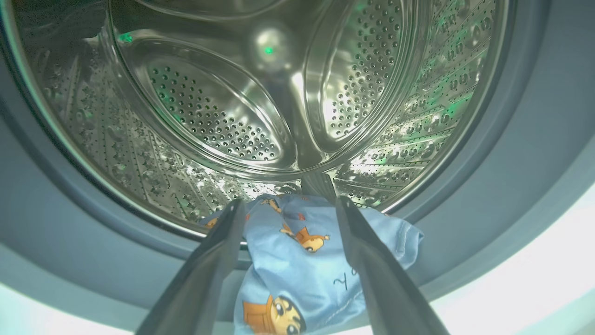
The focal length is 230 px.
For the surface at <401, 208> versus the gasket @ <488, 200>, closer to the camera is the gasket @ <488, 200>.
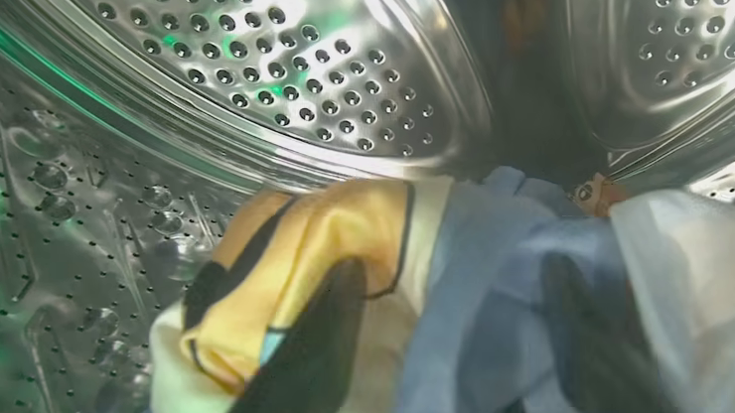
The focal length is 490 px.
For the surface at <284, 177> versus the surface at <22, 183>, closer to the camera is the surface at <22, 183>.
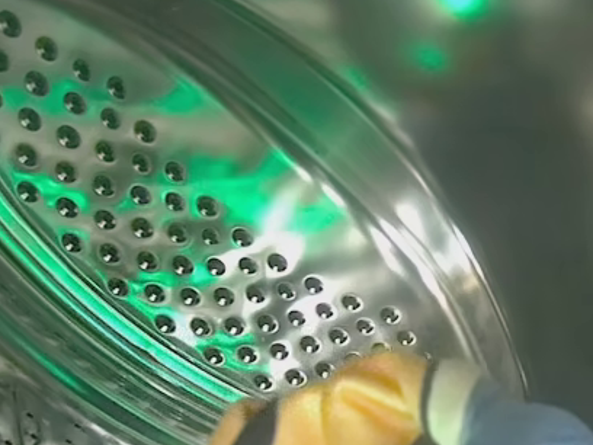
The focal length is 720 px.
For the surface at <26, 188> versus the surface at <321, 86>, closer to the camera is the surface at <321, 86>.
